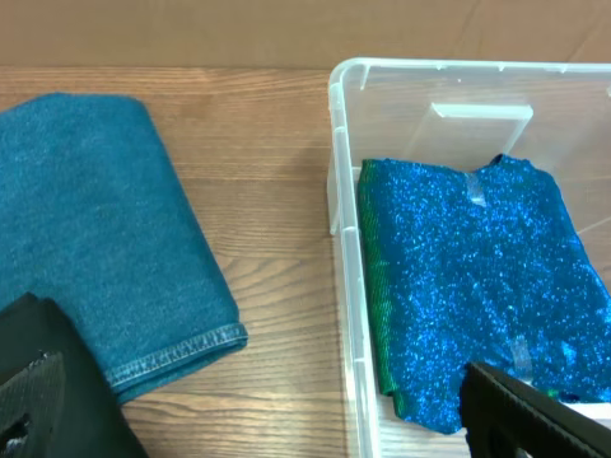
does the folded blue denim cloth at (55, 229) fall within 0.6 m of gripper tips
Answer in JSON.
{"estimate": true}
